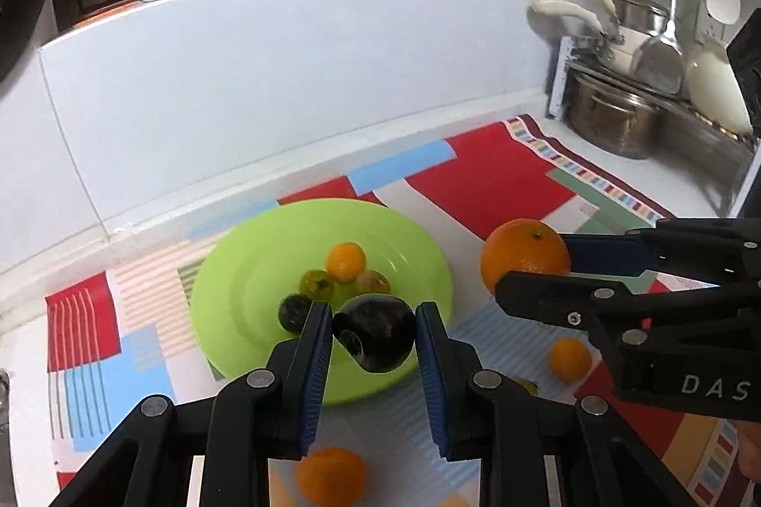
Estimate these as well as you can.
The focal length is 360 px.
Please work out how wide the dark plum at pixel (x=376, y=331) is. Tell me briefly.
2.5 cm
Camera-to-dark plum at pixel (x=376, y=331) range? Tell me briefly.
I'd say 11.1 cm.
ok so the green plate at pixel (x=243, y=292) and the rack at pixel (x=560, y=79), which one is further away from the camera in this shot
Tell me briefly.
I'd go with the rack.
